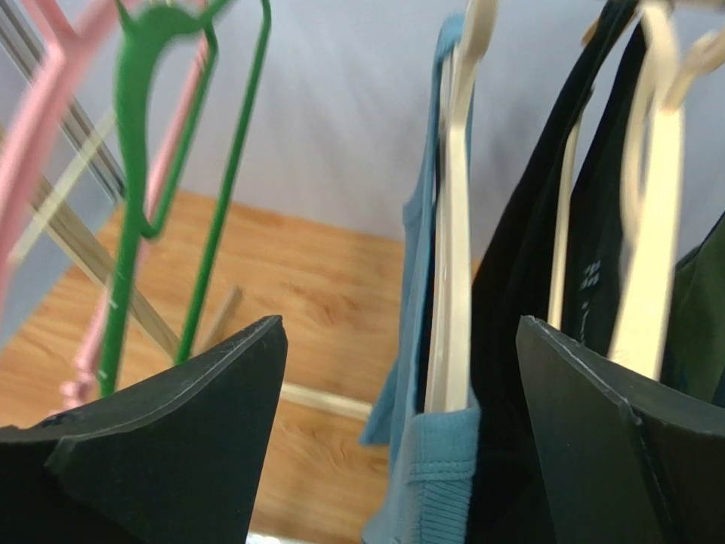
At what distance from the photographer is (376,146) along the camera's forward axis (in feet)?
2.150

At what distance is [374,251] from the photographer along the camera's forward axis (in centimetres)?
79.2

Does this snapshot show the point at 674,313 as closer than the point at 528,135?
Yes

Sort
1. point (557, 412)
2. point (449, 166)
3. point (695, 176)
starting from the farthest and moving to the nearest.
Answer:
point (695, 176), point (449, 166), point (557, 412)

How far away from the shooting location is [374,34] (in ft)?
1.731

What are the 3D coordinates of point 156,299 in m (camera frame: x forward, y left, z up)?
(0.767, 0.310, -0.042)

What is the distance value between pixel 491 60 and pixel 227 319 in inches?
19.75

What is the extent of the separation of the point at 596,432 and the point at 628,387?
0.010m

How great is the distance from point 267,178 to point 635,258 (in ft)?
2.247

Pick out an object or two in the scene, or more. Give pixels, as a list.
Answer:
- cream hanger (449, 261)

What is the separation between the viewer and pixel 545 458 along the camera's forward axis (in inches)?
4.60

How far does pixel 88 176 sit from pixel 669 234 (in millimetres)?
933

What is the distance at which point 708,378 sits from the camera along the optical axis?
0.301m

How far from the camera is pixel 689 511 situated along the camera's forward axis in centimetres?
5.8

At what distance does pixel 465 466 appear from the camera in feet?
0.486

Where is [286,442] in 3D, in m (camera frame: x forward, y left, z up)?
(0.630, 0.095, -0.217)

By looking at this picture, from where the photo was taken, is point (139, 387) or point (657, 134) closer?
point (139, 387)

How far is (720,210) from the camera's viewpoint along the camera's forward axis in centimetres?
54.9
